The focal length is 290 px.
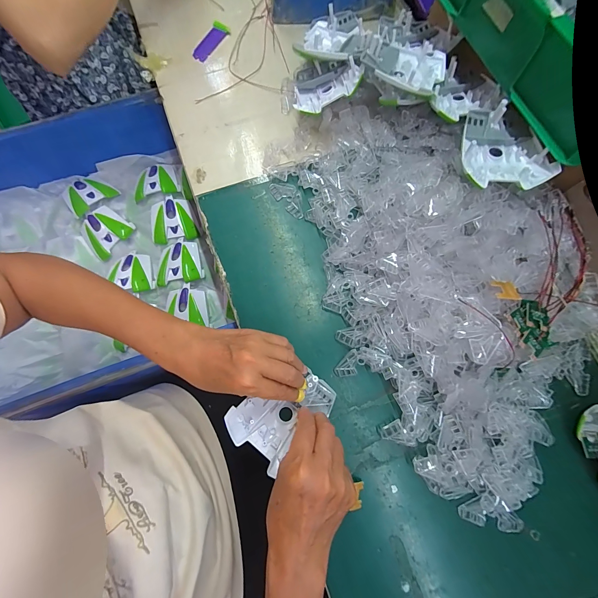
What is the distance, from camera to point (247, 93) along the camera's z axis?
0.456 metres

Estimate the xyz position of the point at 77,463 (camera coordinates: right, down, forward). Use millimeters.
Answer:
(-205, 152, 265)

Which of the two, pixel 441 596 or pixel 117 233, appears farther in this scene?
pixel 117 233

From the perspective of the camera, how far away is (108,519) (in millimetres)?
287

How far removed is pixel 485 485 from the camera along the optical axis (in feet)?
1.023

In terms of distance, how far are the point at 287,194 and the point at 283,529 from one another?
384 millimetres

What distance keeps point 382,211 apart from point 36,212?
727mm

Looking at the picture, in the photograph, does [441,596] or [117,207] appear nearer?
[441,596]

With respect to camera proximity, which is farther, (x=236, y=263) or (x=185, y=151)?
(x=185, y=151)

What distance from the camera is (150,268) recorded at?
1.912ft

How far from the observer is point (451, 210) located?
0.335 m

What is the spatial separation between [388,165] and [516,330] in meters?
0.258

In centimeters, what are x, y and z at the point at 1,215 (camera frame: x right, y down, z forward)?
(-63.9, -18.0, 61.6)

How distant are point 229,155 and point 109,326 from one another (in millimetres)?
289

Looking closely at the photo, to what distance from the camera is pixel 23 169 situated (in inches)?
22.34

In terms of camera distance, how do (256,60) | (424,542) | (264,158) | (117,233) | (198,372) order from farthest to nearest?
(117,233), (256,60), (264,158), (424,542), (198,372)

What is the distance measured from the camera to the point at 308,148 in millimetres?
423

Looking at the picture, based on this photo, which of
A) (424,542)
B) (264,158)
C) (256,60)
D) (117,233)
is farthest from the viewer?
(117,233)

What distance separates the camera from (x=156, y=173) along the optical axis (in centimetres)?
60.6

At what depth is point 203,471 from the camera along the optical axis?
40.4 centimetres

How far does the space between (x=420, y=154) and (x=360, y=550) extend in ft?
1.566

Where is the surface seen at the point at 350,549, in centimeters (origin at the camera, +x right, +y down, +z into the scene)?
(5.5, 26.7, 30.6)

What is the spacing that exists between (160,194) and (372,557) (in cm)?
68.3
